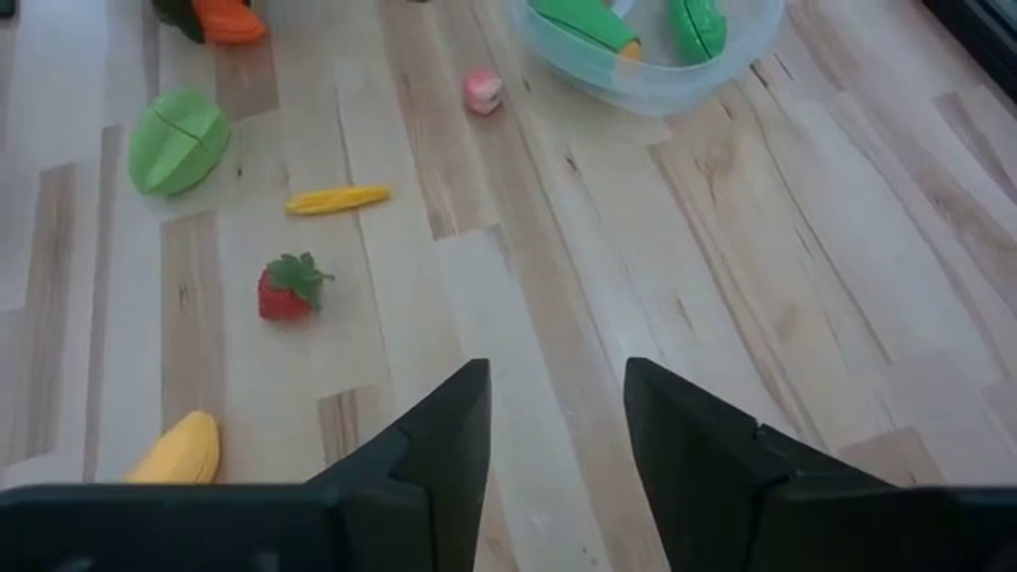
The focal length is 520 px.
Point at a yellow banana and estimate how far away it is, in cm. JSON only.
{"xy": [326, 200], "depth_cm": 34.1}
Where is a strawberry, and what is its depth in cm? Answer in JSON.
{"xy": [291, 278], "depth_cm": 29.5}
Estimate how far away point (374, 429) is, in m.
0.287
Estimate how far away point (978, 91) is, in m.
0.355
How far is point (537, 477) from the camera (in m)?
0.272
